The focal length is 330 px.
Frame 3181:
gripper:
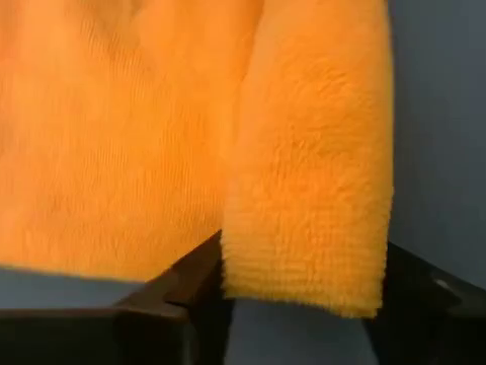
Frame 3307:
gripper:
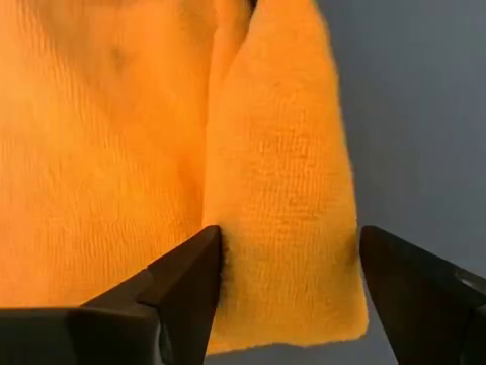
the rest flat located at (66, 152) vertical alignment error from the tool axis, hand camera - Up: 2 cm
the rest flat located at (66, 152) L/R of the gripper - Left
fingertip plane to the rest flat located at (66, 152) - 3 cm
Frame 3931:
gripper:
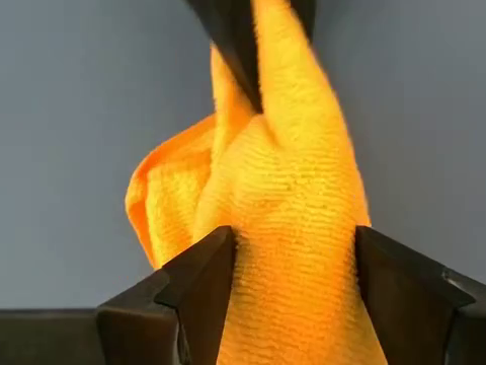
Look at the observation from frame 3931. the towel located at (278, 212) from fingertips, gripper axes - Left: 0 cm, then up: 1 cm, then forward: 0 cm
